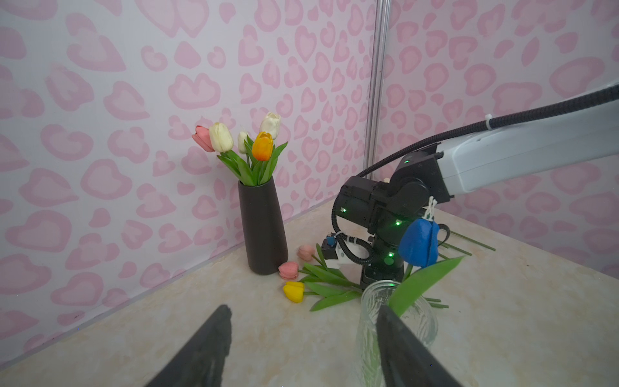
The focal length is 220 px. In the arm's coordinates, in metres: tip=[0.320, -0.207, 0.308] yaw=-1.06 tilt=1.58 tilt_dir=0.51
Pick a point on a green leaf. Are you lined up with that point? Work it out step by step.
Green leaf: pixel (334, 300)
Where the gripper would land if lowered vertically: below the picture
Error right in the picture ≈ 0.057 m
Error up in the picture ≈ 0.237 m
Picture right, in the arm's axes = (cos(yaw), sin(yaw)) = (cos(-1.06), sin(-1.06)) = (0.489, -0.872)
Picture up, in the arm's axes = (-sin(yaw), cos(yaw)) = (0.872, 0.489)
Move = error right · picture right + error up · picture up = 0.057 · (0.489, -0.872) + 0.237 · (0.872, 0.489) = (0.235, 0.066) m
Target = tip + move = (0.320, -0.207) + (0.235, 0.066) = (0.555, -0.141) m
Distance to move = √(0.235² + 0.066²) = 0.244 m
Lined up (within 0.02 m)? 0.244 ≥ 0.02, so no
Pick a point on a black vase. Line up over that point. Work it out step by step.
Black vase: pixel (261, 214)
Where the gripper would land if lowered vertically: below the picture
Error right in the picture ≈ -0.081 m
Error up in the picture ≈ 0.312 m
Picture right, in the arm's axes = (cos(yaw), sin(yaw)) = (cos(-1.06), sin(-1.06)) = (0.489, -0.872)
Picture up, in the arm's axes = (-sin(yaw), cos(yaw)) = (0.872, 0.489)
Move = error right · picture right + error up · picture up = -0.081 · (0.489, -0.872) + 0.312 · (0.872, 0.489) = (0.232, 0.223) m
Target = tip + move = (0.320, -0.207) + (0.232, 0.223) = (0.552, 0.016) m
Distance to move = √(0.232² + 0.223²) = 0.322 m
Already lined up (within 0.02 m)? 0.322 ≥ 0.02, so no
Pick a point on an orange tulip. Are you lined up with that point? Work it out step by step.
Orange tulip: pixel (263, 144)
Where the gripper would land if lowered vertically: below the picture
Error right in the picture ≈ -0.052 m
Error up in the picture ≈ 0.265 m
Picture right, in the arm's axes = (cos(yaw), sin(yaw)) = (cos(-1.06), sin(-1.06)) = (0.489, -0.872)
Picture up, in the arm's axes = (-sin(yaw), cos(yaw)) = (0.872, 0.489)
Move = error right · picture right + error up · picture up = -0.052 · (0.489, -0.872) + 0.265 · (0.872, 0.489) = (0.206, 0.175) m
Target = tip + move = (0.320, -0.207) + (0.206, 0.175) = (0.526, -0.032) m
Distance to move = √(0.206² + 0.175²) = 0.270 m
Lined up (within 0.02 m)? 0.270 ≥ 0.02, so no
